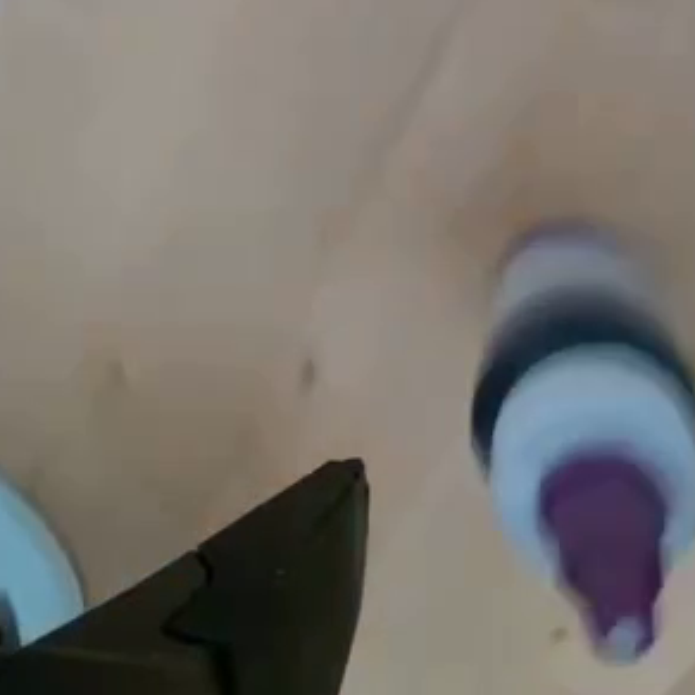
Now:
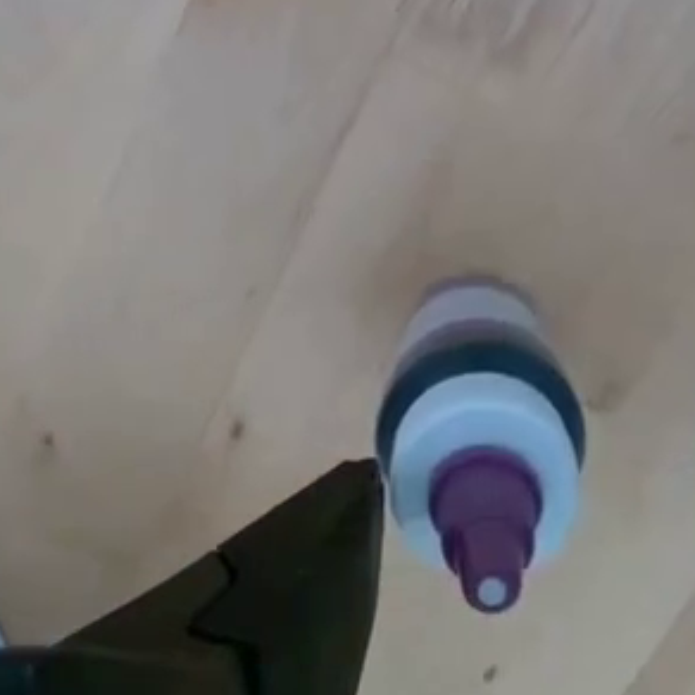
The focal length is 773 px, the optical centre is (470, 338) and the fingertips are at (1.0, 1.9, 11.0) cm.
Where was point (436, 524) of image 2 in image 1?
[554, 537]
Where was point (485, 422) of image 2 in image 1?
[594, 413]
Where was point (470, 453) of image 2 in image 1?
[581, 450]
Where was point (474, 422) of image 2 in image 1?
[583, 412]
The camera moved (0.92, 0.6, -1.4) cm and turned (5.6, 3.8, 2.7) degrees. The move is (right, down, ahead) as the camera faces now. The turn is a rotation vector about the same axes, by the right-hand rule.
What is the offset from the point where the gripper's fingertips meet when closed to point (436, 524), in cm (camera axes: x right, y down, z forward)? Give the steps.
Same point in image 1: (554, 537)
Lens distortion: small
With the camera's turn undone = (554, 537) rotated by (-5.6, -3.8, -2.7) degrees = (515, 615)
Parallax in y = 615 - 524 = 91 px
Pixels from centre = 615 - 338 = 277 px
Depth = (focal length · move down - pixels from centre · move ahead) / parallax = (773 · 0.6 - 277 · (-1.4)) / 91 = (463.8 - (-387.8)) / 91 = 851.6 / 91 = 9.4 cm
Right of the camera = (x - centre x) · depth / focal length = (436 - 470) · 9.4 / 773 = -0.4 cm
Down from the camera = (y - centre y) · depth / focal length = (524 - 338) · 9.4 / 773 = 2.3 cm
Offset = (right, down, depth) - fingertips = (-0.4, 2.3, 9.4) - (1.0, 1.9, 11.0) = (-1.4, 0.4, -1.6) cm
Is that point where the fingertips would close? yes
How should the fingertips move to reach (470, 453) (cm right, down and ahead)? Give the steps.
Same point in image 1: (581, 450)
Lens distortion: small
With the camera's turn undone = (581, 450) rotated by (-5.6, -3.8, -2.7) degrees = (538, 523)
Parallax in y = 523 - 453 = 70 px
Pixels from centre = 523 - 338 = 185 px
Depth = (focal length · move down - pixels from centre · move ahead) / parallax = (773 · 0.6 - 185 · (-1.4)) / 70 = (463.8 - (-259)) / 70 = 722.8 / 70 = 10.3 cm
Right of the camera = (x - centre x) · depth / focal length = (470 - 470) · 10.3 / 773 = 0.0 cm
Down from the camera = (y - centre y) · depth / focal length = (453 - 338) · 10.3 / 773 = 1.5 cm
Offset = (right, down, depth) - fingertips = (0.0, 1.5, 10.3) - (1.0, 1.9, 11.0) = (-1.0, -0.4, -0.7) cm
Is that point where the fingertips would close? yes
